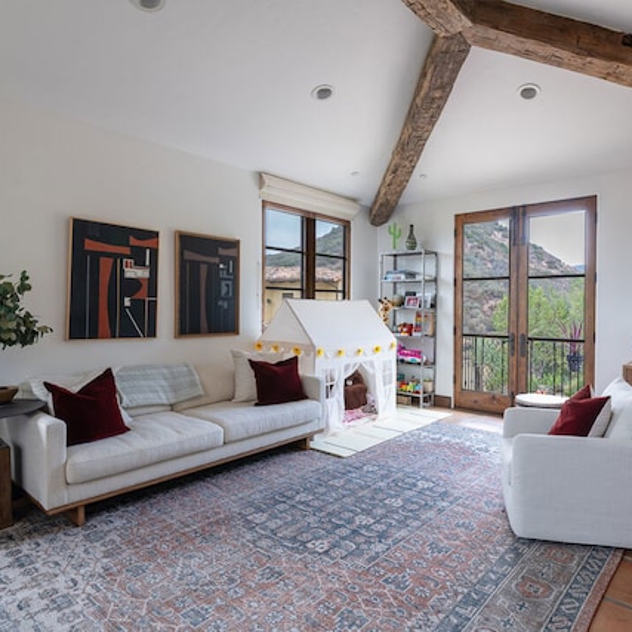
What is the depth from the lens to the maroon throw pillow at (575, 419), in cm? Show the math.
Edge pixels: (555, 419), (611, 415)
Physical size parallel to the image plane ≈ 32.0 cm
Size in pixels = √((611 − 555)² + (419 − 415)²) = 56 px
Focal length ≈ 450 px
Depth = focal length × physical size / size in pixels = 450 × 32.0 / 56 = 257.1 cm
